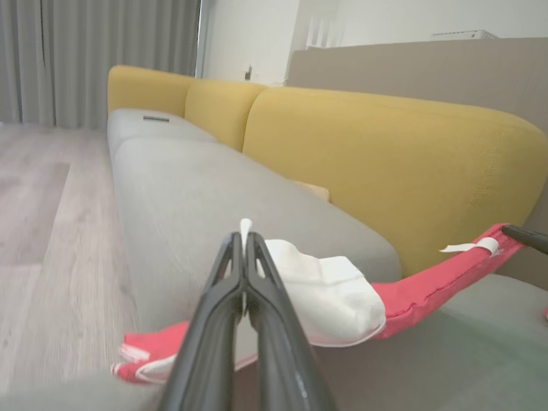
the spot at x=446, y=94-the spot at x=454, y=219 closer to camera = spot at x=454, y=219
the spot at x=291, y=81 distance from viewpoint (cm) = 171.8
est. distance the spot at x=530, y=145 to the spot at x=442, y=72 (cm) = 46.3
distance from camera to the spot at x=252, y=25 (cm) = 212.0
